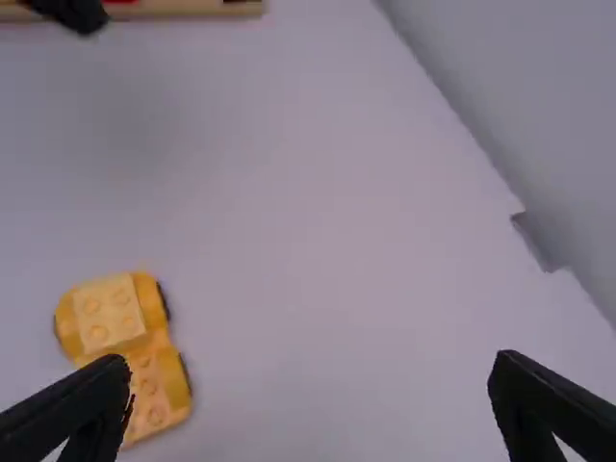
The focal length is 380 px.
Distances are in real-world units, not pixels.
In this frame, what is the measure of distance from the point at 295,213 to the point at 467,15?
328 millimetres

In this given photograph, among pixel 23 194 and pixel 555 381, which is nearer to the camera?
pixel 555 381

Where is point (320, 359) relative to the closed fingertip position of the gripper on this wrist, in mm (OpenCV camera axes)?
(7, 52, 168)

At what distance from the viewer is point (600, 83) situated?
0.335m

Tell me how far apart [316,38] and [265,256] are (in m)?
0.300

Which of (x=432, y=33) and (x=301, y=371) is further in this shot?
(x=432, y=33)

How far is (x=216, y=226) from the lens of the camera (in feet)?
0.964

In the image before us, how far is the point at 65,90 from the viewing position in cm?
32.2

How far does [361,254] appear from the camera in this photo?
12.35 inches

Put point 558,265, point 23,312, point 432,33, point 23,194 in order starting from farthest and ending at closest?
point 432,33
point 558,265
point 23,194
point 23,312

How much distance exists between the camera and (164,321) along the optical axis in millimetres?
225

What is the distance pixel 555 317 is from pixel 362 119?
0.262 metres

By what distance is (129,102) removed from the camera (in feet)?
1.092

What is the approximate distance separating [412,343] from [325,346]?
6.9 centimetres

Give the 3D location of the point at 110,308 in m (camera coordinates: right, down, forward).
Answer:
(-0.110, 0.040, 0.208)

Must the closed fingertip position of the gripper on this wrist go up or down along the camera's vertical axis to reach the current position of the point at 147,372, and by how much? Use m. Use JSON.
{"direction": "down", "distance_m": 0.040}

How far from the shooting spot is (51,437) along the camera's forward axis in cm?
6.8

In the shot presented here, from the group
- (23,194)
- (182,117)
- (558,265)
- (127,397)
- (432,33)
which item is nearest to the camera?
(127,397)

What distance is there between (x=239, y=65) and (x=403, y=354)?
32.1 cm

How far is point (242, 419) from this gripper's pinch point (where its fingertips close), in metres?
0.165

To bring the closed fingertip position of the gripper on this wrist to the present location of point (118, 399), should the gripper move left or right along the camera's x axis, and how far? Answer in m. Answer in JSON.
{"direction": "left", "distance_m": 0.047}

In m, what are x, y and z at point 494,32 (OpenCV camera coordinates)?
(0.203, -0.223, 0.410)

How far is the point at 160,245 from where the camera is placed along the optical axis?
275 mm

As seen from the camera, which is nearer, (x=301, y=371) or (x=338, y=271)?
(x=301, y=371)

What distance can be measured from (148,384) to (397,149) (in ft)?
1.013

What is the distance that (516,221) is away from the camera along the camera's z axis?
0.381m

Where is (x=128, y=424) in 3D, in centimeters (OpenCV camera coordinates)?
(-9.5, 9.9, 19.6)
